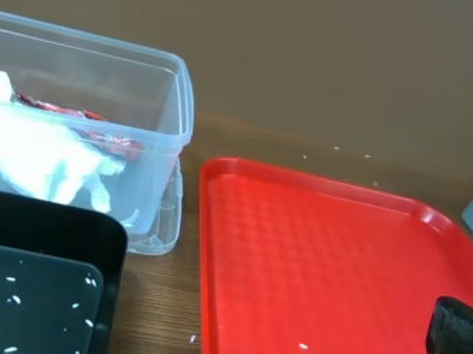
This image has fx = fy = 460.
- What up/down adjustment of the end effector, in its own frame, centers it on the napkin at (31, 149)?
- Down 0.060 m
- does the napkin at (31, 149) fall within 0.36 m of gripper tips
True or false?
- True
